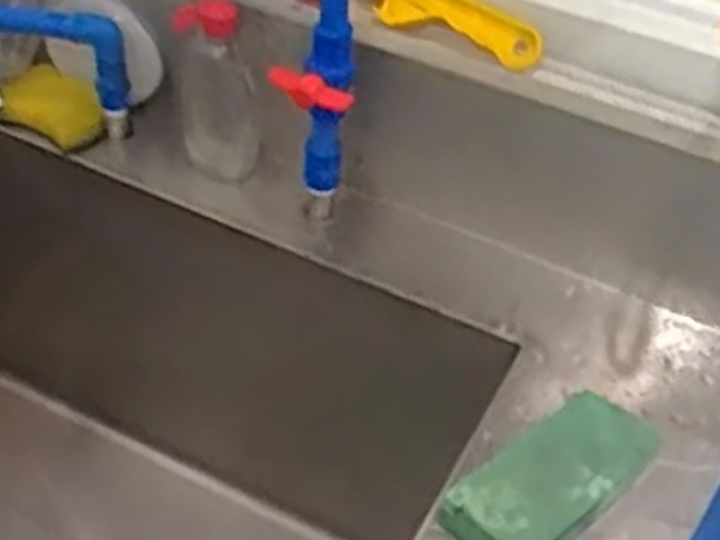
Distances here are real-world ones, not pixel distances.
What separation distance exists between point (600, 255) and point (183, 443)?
0.722m

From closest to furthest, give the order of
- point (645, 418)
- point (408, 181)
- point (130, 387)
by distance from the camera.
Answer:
point (645, 418) → point (408, 181) → point (130, 387)

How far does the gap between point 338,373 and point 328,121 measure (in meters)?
0.592

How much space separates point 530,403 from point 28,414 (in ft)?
2.063

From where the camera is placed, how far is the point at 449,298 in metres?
0.952

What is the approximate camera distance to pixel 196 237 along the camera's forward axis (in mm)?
1189

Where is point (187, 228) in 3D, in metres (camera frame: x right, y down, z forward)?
(-0.181, -0.044, 1.173)

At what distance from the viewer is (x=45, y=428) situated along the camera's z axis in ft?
3.978

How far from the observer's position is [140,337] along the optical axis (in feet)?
4.286

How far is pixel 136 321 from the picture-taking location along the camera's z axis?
1.286 m

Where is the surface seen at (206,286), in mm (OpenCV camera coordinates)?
(-172, 19, 1257)

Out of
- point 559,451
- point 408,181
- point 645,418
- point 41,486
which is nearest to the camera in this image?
point 559,451

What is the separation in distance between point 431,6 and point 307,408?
0.663 m

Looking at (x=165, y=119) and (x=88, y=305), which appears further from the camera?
(x=88, y=305)

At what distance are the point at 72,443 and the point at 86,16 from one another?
1.654 feet

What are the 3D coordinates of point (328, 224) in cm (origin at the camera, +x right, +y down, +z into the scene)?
(-2.6, -3.8, 93.3)

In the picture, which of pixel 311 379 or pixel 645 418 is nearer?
pixel 645 418

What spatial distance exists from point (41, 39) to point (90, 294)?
36.8 centimetres

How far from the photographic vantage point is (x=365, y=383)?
55.00 inches

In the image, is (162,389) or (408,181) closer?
(408,181)

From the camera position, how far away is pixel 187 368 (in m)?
1.354

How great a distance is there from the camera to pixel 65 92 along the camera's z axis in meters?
0.994

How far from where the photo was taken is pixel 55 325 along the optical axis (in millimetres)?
1275
